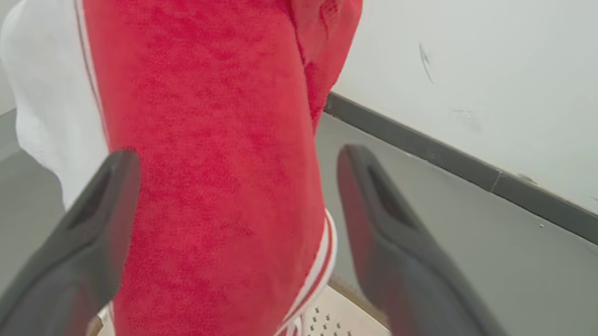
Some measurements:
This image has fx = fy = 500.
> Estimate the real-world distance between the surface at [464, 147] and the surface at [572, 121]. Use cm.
The distance is about 15.3 cm.
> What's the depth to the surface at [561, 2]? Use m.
0.670 m from the camera.
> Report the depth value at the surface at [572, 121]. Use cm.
The camera is 73.5 cm from the surface at [572, 121].
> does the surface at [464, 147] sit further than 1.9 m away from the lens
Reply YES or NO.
NO
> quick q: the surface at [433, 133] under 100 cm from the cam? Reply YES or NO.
YES
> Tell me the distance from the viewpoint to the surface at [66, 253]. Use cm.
Roughly 8.1 cm.
